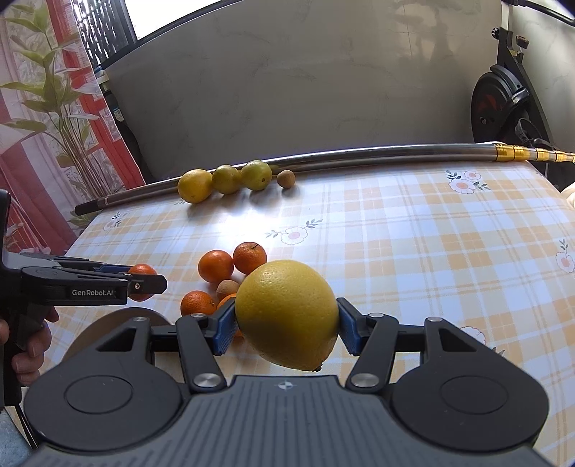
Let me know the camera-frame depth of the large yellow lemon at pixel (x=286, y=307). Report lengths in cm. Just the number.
11
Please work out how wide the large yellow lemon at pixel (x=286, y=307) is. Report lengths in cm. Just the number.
5
